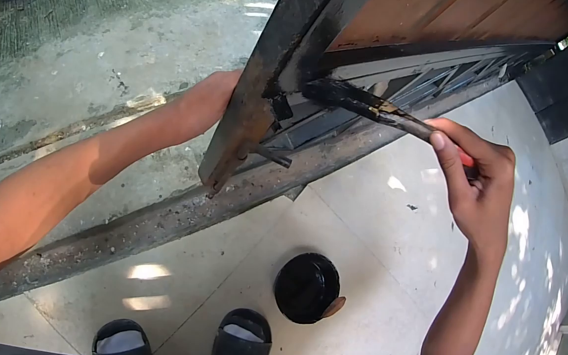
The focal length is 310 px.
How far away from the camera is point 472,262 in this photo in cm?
25.8

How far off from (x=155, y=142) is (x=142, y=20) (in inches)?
30.37

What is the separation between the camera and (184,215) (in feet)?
2.088

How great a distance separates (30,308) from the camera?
39.2 centimetres

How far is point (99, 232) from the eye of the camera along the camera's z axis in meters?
0.536

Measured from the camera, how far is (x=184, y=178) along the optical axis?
24.09 inches

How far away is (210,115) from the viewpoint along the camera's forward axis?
11.51 inches

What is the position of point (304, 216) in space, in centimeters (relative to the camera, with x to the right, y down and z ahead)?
(4.6, 8.6, 67.4)

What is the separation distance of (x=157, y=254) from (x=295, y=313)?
0.991 ft

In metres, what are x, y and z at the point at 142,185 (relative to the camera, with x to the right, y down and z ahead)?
(-0.289, 0.017, 0.578)

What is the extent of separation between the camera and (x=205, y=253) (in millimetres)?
566

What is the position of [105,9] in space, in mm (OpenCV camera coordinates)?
(-573, -576, 780)

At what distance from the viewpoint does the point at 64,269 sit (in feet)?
1.632

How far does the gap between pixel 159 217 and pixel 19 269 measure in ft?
1.171

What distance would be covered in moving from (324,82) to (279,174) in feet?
1.606

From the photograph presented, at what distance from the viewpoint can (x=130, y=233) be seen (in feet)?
1.896

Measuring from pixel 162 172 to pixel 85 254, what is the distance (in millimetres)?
252
